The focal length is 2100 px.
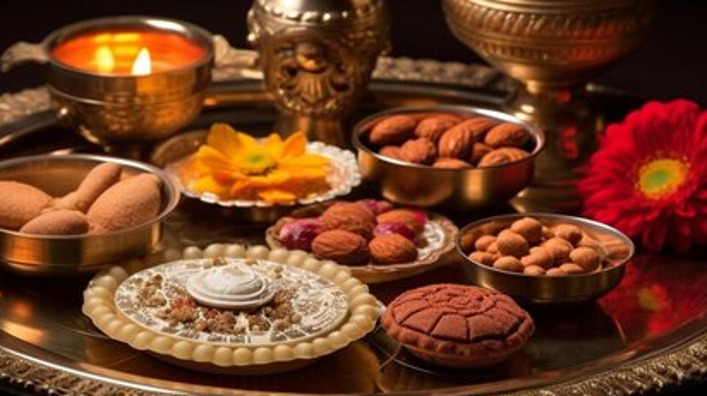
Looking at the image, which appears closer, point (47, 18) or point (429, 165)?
point (429, 165)

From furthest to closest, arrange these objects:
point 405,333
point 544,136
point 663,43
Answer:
point 663,43 → point 544,136 → point 405,333

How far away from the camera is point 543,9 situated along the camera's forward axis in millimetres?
2142

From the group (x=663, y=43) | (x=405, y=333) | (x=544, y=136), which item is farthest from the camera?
(x=663, y=43)

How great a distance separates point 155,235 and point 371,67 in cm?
40

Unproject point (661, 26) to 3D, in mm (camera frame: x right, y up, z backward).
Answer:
(407, 227, -2779)

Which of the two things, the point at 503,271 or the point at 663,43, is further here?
the point at 663,43

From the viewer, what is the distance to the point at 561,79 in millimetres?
2225

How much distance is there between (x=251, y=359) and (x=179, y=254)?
27cm

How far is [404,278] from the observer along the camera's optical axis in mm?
1980

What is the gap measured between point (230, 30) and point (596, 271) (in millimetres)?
959

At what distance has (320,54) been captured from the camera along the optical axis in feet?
7.24

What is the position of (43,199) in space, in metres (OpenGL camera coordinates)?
(-0.29, 0.00, -1.99)

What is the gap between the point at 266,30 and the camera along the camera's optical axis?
2216 mm

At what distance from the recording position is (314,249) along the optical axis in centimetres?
198

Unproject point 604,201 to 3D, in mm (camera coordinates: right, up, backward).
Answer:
(253, -3, -2116)

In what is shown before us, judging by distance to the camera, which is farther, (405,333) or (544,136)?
(544,136)

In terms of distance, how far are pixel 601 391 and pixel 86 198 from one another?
0.55 m

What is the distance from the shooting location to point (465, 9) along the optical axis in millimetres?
2196

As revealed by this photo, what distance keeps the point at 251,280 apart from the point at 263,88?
66 centimetres

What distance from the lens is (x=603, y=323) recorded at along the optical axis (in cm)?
192

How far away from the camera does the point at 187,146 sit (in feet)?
7.46

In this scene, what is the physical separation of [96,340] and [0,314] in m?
0.11
